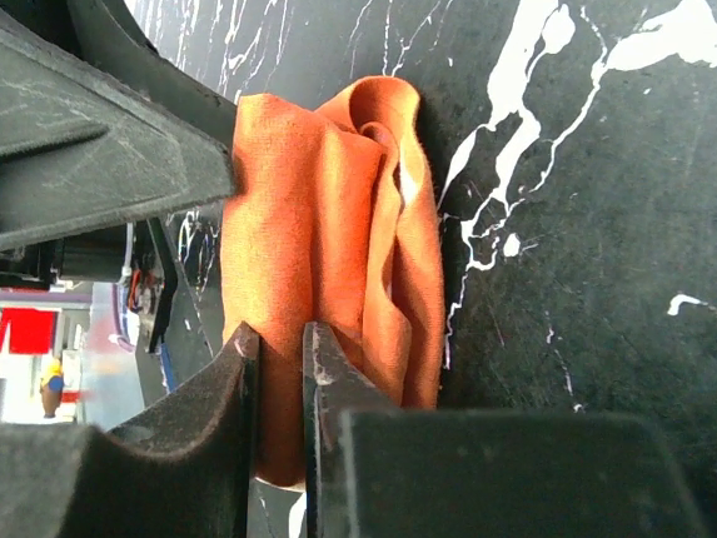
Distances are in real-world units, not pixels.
What's the straight distance from point [518, 355] over to point [337, 169]?
Answer: ~0.063 metres
which is deeper point [248, 80] or point [337, 169]
Answer: Point [248, 80]
Between point [167, 323] and point [248, 80], what's the distance?
Answer: ~0.189 metres
between point [203, 93] and point [143, 244] which is further from camera
Answer: Point [143, 244]
How far off is point [167, 323] from whoever took this picture?
Answer: ~0.369 metres
Which of these is closer to the viewer: point [518, 355] or point [264, 64]?
Answer: Point [518, 355]
Quick check: how far is point [264, 64] from point [143, 244]?
Answer: ~0.228 metres
